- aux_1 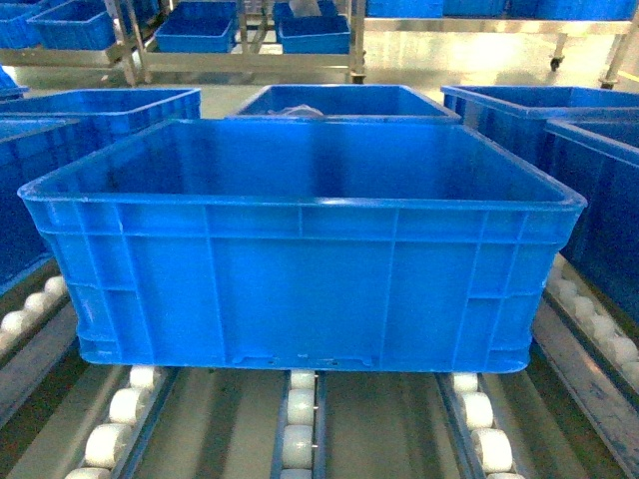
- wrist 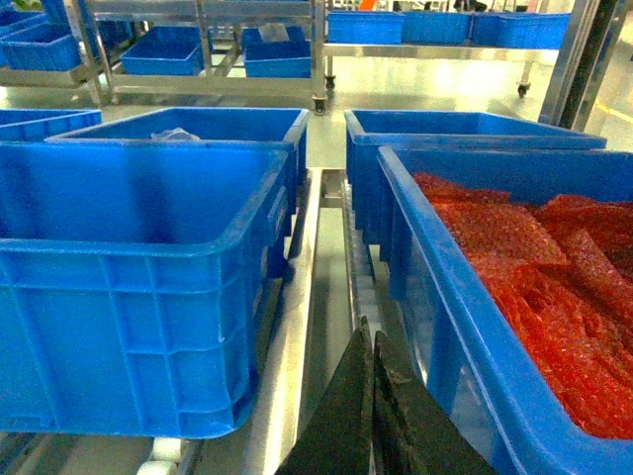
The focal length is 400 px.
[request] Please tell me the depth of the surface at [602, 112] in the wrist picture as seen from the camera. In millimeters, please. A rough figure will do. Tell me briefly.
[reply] Close to 816 millimetres.
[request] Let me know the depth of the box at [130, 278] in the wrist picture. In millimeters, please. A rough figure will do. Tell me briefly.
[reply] Its depth is about 241 millimetres.
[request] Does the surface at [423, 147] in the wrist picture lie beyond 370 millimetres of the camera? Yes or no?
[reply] Yes.
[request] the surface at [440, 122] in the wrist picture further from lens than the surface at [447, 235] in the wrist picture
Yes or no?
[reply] Yes.
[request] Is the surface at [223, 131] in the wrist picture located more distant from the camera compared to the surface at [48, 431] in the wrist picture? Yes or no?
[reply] Yes.
